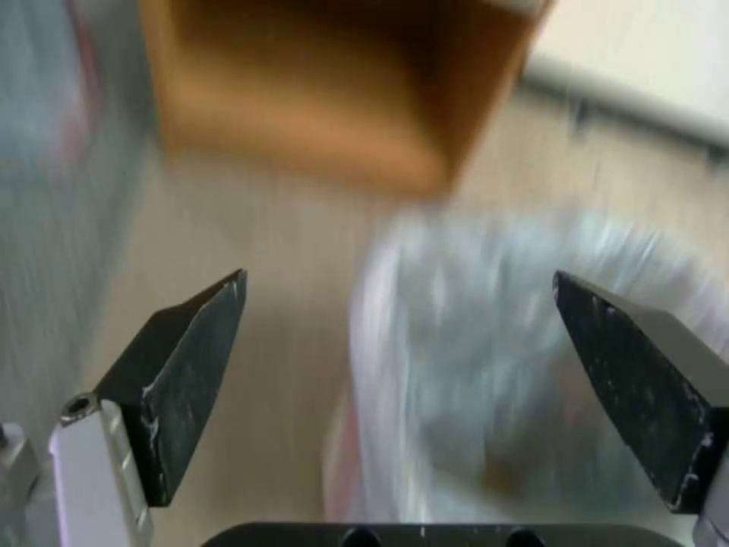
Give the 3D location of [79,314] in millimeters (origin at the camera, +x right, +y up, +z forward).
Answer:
(-314, -33, 406)

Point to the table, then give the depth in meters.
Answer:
[303, 99], 0.527 meters

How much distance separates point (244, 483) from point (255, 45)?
1.457ft

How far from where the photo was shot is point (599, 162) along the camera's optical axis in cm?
80.9

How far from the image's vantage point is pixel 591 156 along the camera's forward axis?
80.8 cm

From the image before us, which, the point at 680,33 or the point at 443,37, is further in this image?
the point at 680,33

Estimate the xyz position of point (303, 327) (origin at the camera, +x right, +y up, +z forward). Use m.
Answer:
(-0.077, -0.051, 0.469)

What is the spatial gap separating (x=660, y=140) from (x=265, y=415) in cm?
106.8

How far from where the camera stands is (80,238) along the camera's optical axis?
438 millimetres

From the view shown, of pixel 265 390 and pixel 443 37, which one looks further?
pixel 443 37

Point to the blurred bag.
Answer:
(516, 358)

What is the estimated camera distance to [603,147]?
839 millimetres

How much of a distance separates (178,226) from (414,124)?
35.3 cm

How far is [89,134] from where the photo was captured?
49.3 centimetres

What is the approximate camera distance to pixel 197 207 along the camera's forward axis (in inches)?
19.41

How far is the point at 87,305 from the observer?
16.22 inches

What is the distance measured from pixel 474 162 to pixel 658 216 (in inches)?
17.44

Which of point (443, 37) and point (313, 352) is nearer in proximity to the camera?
point (313, 352)

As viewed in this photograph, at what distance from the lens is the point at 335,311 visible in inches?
19.25
